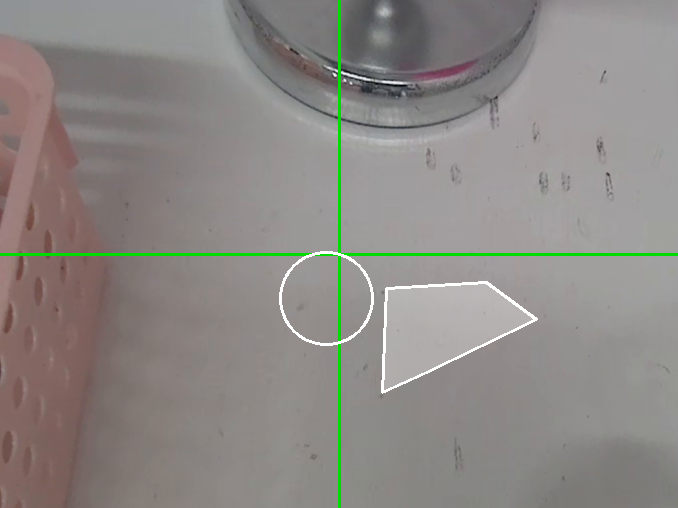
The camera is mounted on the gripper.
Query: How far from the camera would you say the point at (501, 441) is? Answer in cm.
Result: In this image, the depth of the point at (501, 441) is roughly 25.2 centimeters.
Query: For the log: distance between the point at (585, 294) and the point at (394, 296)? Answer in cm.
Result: The actual distance between the point at (585, 294) and the point at (394, 296) is close to 8.3 centimeters.
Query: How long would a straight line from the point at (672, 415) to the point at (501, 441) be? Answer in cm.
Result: From the point at (672, 415) to the point at (501, 441) it is 7.4 centimeters.
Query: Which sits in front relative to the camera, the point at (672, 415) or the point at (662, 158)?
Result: Of the point at (672, 415) and the point at (662, 158), nearest the camera position is the point at (672, 415).
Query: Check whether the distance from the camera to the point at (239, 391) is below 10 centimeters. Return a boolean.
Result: False
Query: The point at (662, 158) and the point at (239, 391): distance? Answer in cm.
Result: The direct distance between the point at (662, 158) and the point at (239, 391) works out to 22.2 centimeters.
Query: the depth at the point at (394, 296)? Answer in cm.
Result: The distance from the camera to the point at (394, 296) is 27.8 centimeters.
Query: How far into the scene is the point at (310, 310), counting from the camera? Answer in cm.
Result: The range from the camera to the point at (310, 310) is 27.3 centimeters.
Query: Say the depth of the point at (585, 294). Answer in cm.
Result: The point at (585, 294) lies at roughly 28.5 centimeters from the camera.
